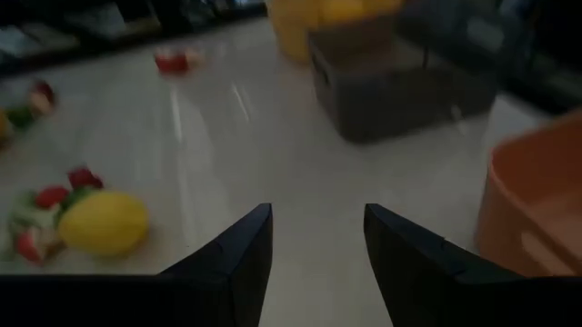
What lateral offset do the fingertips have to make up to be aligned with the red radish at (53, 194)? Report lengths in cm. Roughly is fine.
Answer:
24 centimetres to the left
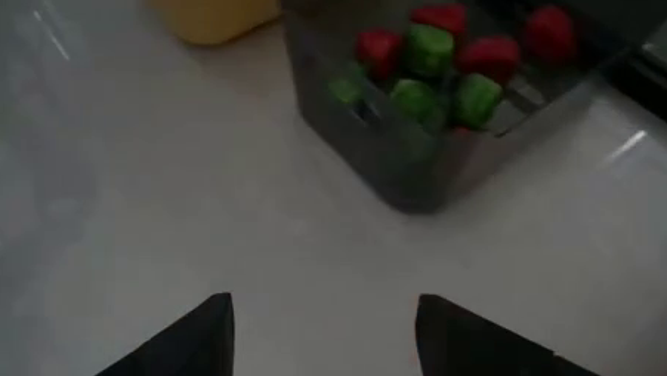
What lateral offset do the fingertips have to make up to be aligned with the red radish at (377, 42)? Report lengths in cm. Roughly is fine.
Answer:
5 centimetres to the right
